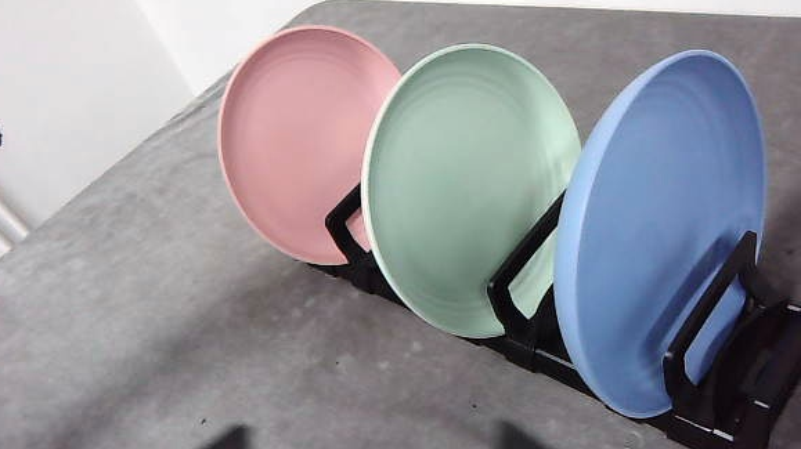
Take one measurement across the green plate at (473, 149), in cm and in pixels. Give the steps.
Actual size: about 19.0 cm
Edge pixels: (406, 303), (512, 54)
Apparent size = sqrt((512 - 406)^2 + (303 - 54)^2) = 271 px
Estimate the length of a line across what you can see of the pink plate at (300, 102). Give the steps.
Actual size: about 18.4 cm
Edge pixels: (266, 238), (328, 28)
Apparent size = sqrt((328 - 266)^2 + (238 - 28)^2) = 219 px
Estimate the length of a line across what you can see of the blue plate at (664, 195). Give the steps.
Actual size: about 18.8 cm
Edge pixels: (578, 370), (735, 69)
Apparent size = sqrt((735 - 578)^2 + (370 - 69)^2) = 339 px
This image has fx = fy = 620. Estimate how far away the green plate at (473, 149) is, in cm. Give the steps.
Depth = focal length * actual size / apparent size = 620 * 19.0 / 271 = 43.5 cm
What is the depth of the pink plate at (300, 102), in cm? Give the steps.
Depth = focal length * actual size / apparent size = 620 * 18.4 / 219 = 52.1 cm
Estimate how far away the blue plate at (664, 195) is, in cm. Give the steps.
Depth = focal length * actual size / apparent size = 620 * 18.8 / 339 = 34.4 cm
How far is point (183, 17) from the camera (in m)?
1.416
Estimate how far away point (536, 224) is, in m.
0.432
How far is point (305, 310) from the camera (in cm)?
56.6
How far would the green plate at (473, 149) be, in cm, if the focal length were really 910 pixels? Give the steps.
Depth = focal length * actual size / apparent size = 910 * 19.0 / 271 = 63.8 cm
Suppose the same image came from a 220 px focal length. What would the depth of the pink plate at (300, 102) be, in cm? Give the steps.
Depth = focal length * actual size / apparent size = 220 * 18.4 / 219 = 18.5 cm
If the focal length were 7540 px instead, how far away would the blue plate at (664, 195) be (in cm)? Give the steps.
Depth = focal length * actual size / apparent size = 7540 * 18.8 / 339 = 418.1 cm
